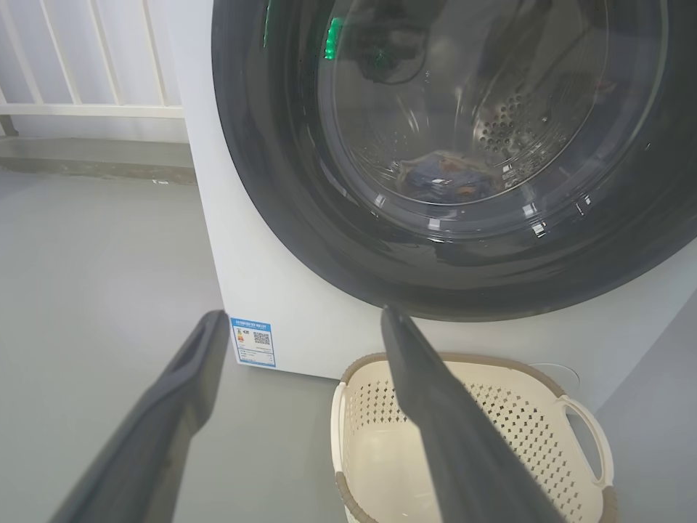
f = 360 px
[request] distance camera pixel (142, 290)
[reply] Roughly 81.5 centimetres.
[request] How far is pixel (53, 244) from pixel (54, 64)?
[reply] ~66.1 centimetres
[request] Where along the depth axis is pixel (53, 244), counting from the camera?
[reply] It's about 96.1 centimetres away.
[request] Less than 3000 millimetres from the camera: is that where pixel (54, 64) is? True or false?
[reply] true
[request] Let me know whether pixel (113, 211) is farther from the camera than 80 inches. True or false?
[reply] false
